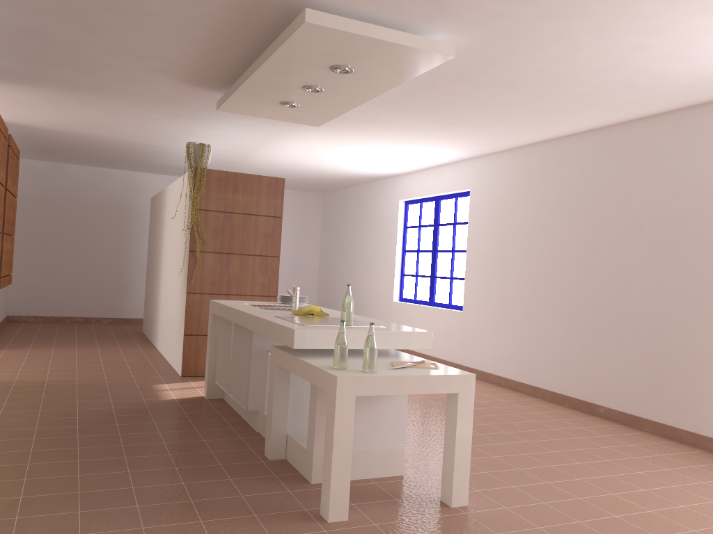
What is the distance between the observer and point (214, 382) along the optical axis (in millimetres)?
5013

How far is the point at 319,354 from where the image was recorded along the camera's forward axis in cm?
335

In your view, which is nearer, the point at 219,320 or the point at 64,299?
the point at 219,320

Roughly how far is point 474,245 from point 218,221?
289 centimetres

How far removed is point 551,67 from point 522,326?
2.96 metres

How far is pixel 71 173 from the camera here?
9.70 metres

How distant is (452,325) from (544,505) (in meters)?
4.30

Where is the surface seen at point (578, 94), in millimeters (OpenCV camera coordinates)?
(1624, -1258, 4507)

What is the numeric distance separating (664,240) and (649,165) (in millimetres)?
628

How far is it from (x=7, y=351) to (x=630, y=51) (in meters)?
6.57

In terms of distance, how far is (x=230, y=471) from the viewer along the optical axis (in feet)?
10.8

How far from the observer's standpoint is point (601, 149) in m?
5.40

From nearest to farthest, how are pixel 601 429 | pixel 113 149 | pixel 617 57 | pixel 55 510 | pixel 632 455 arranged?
pixel 55 510
pixel 617 57
pixel 632 455
pixel 601 429
pixel 113 149

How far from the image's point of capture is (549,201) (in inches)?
235

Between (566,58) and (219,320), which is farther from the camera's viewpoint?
(219,320)

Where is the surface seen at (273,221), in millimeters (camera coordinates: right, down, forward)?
(-835, -458, 6197)

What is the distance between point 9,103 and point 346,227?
18.2 ft

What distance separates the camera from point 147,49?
4096 mm

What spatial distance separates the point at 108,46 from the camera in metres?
4.09

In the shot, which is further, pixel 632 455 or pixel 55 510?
pixel 632 455

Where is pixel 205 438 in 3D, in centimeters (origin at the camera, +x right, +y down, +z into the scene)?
(-95, 108, 389)

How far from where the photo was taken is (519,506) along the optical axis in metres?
3.05

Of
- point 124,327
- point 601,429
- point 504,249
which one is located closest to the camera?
point 601,429
